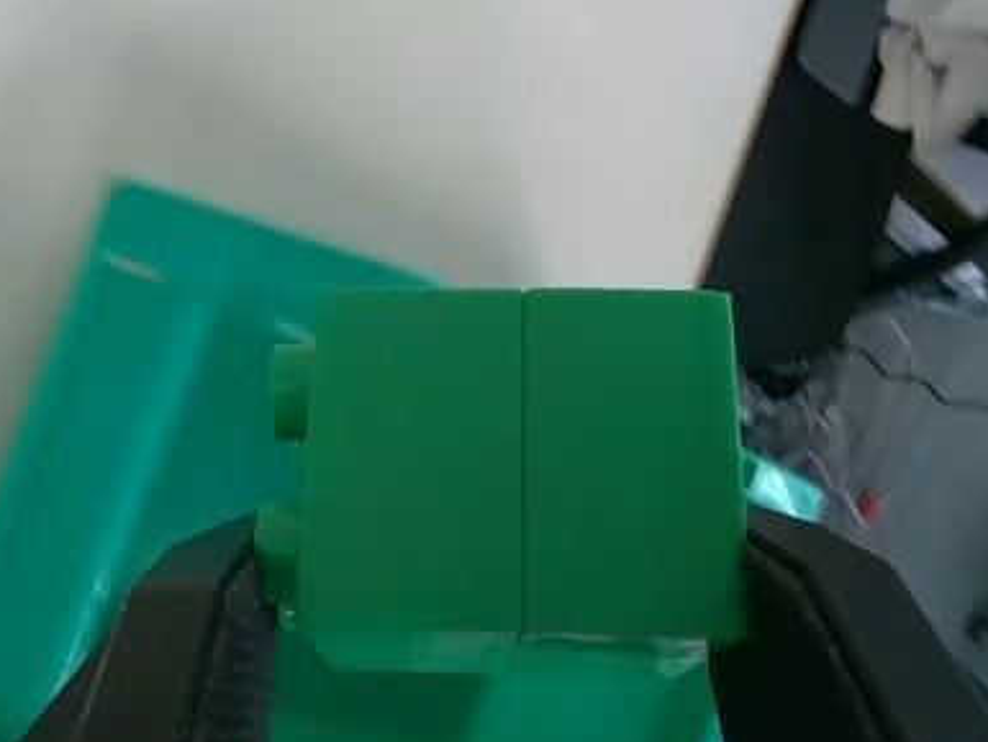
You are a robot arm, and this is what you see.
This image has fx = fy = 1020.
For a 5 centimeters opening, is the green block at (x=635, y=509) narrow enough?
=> yes
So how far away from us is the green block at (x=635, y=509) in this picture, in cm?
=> 8.9 centimeters
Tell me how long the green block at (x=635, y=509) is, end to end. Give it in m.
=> 0.033 meters
